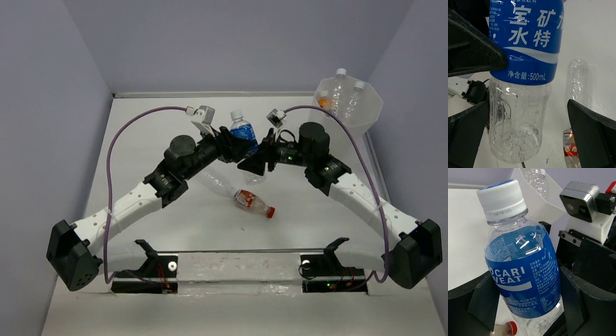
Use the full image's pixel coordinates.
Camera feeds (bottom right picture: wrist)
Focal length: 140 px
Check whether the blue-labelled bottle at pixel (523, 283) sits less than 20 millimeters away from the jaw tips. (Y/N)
N.

